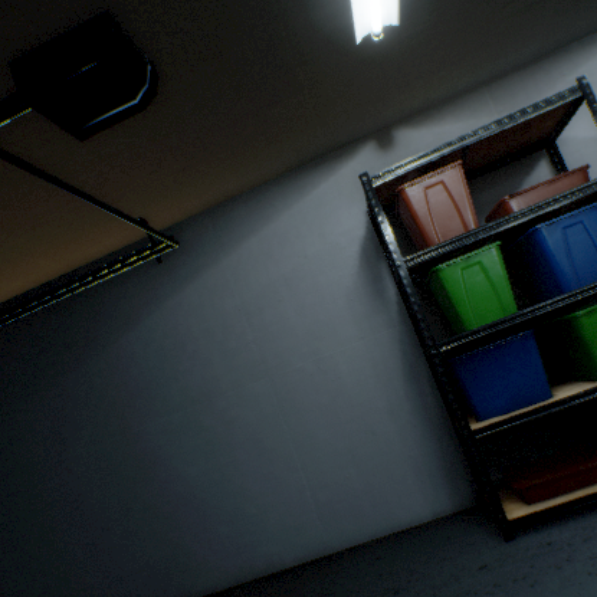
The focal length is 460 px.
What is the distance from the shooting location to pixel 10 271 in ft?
10.5

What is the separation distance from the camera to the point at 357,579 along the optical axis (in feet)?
7.62

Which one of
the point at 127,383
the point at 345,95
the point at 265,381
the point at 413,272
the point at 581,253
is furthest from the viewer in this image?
the point at 127,383

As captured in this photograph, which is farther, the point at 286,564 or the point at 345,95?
the point at 286,564

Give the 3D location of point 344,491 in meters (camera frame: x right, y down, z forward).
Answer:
(0.30, 1.26, 2.88)

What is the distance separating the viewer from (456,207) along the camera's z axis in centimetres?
241

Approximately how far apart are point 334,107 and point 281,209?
2.52 feet

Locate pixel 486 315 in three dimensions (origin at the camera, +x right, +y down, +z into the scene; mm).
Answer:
(966, 94, 2288)

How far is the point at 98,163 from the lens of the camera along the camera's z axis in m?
2.46

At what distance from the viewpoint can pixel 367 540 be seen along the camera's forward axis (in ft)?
9.20

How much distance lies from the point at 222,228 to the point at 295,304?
29.4 inches

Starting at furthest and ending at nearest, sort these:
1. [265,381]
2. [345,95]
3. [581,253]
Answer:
1. [265,381]
2. [345,95]
3. [581,253]

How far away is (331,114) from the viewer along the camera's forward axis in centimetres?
276

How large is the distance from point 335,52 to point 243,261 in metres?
1.42

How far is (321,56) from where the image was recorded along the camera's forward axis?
2278 millimetres

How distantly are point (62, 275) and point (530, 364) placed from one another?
3196 millimetres

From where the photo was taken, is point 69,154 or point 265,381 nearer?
point 69,154

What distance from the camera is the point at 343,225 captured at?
3.11m

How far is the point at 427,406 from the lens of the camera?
2833mm

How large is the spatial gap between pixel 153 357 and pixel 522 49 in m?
3.05

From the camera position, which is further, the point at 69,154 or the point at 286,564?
the point at 286,564

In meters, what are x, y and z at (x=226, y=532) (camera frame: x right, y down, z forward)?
(-0.48, 1.60, 3.01)

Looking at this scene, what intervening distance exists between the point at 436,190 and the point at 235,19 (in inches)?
47.5
